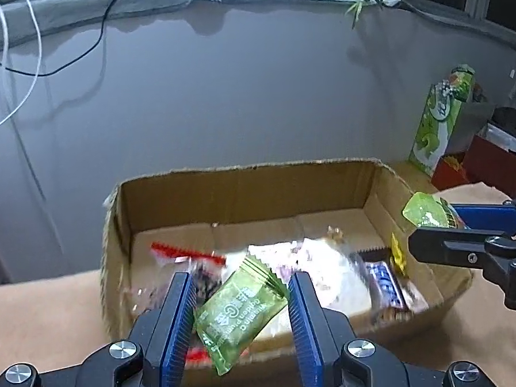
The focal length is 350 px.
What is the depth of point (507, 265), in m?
0.11
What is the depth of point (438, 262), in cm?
15.9
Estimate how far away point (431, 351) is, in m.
0.24
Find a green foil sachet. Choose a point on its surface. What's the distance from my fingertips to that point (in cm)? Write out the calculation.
Where the fingertips would meet: pixel (241, 283), depth ≈ 13.1 cm
Green foil sachet: pixel (239, 314), depth ≈ 11.5 cm
Ahead = object depth - fingertip depth = 11.5 - 13.1 = -1.6 cm
Right of the fingertips ≈ -0.1 cm
Down from the fingertips ≈ 0.7 cm
Distance = √(ahead² + right² + down²) = √((-1.6)² + (-0.1)² + 0.7²) = 1.7 cm
